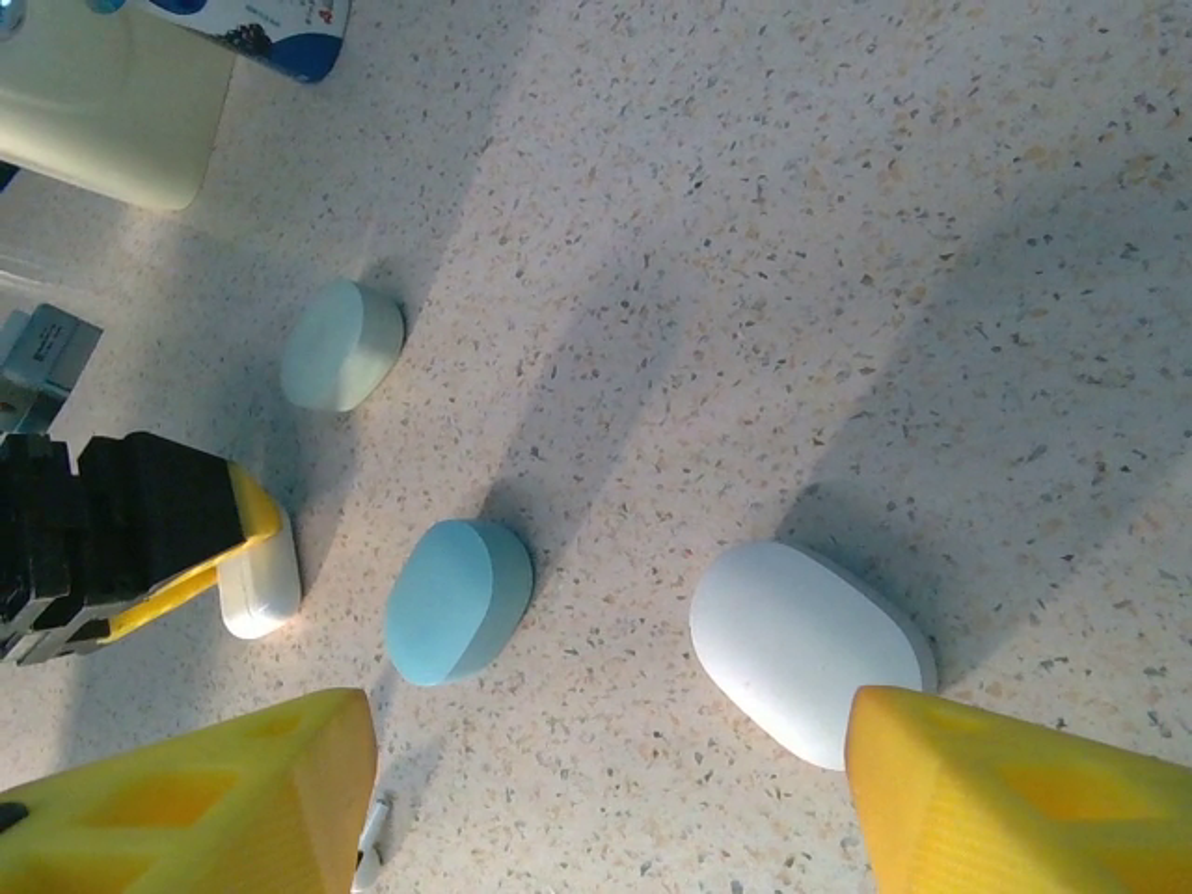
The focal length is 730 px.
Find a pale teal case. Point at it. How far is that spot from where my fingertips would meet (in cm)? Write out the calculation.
Where the fingertips would meet: at (609, 725), depth ≈ 9.3 cm
Pale teal case: at (339, 343), depth ≈ 28.6 cm
Ahead = object depth − fingertip depth = 28.6 − 9.3 = 19.3 cm
Right of the fingertips ≈ -10.3 cm
Down from the fingertips ≈ -7.8 cm
Straight-line distance = √(ahead² + right² + down²) = √(19.3² + (-10.3)² + (-7.8)²) = 23.2 cm
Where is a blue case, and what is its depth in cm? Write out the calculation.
Location: (457, 596)
Edges: (407, 680), (504, 526)
Span in the image = √((504 − 407)² + (680 − 526)²) = 182 px
Physical span ≈ 6.2 cm
Distance from the camera = focal length × physical span ÷ span in the image = 730 × 6.2 ÷ 182 = 24.9 cm
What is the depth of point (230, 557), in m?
0.32
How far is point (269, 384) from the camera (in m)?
0.36
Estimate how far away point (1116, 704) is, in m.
0.15
